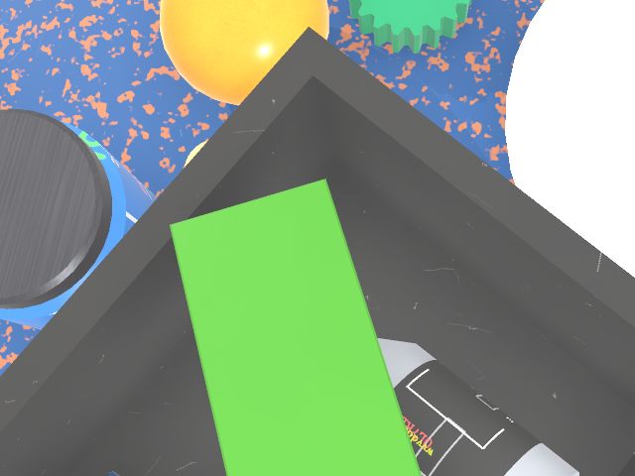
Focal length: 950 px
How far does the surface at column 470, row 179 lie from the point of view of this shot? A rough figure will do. 0.30 m
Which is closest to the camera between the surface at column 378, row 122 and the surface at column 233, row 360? the surface at column 233, row 360
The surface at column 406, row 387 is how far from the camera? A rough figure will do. 0.33 m
